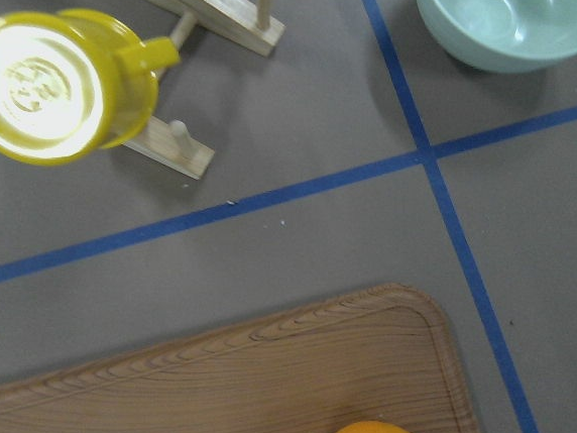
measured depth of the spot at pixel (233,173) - 30.4 cm.
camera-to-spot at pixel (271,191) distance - 30.3 cm.
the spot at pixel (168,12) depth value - 32.3 cm.
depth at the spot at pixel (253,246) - 29.5 cm.
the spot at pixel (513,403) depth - 28.4 cm.
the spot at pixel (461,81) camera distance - 32.4 cm.
